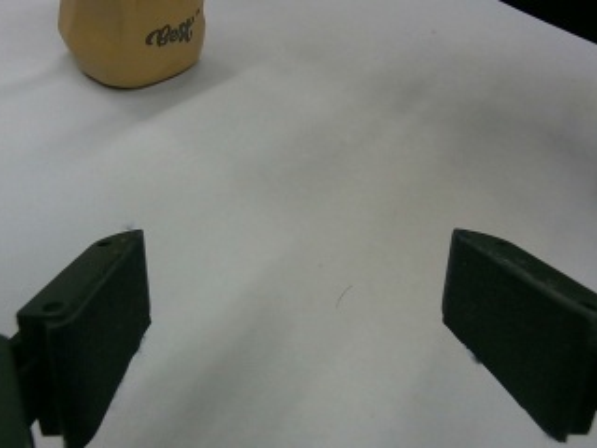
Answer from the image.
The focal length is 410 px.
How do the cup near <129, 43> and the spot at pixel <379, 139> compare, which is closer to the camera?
cup near <129, 43>
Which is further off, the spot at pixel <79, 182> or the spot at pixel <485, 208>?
spot at pixel <485, 208>
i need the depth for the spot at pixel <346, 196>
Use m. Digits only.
0.224
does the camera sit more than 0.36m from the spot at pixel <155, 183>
No
